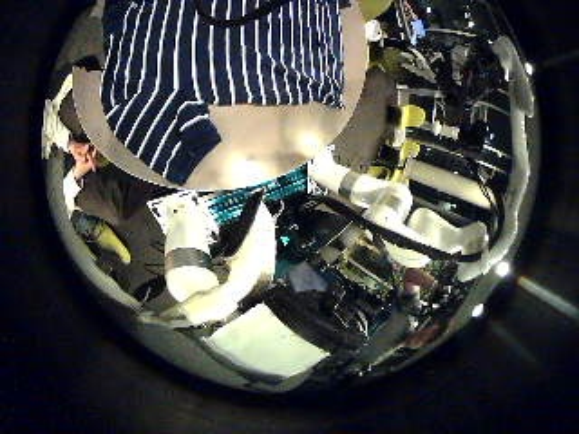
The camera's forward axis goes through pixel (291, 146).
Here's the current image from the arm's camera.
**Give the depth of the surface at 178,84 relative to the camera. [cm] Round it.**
16 cm.

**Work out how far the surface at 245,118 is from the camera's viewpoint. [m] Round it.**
0.25 m.

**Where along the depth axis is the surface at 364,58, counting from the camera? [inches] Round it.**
17 in.

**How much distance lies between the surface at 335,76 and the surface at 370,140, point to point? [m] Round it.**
2.30 m.

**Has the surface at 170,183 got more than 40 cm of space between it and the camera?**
No.

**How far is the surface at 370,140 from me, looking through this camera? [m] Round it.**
2.25 m.

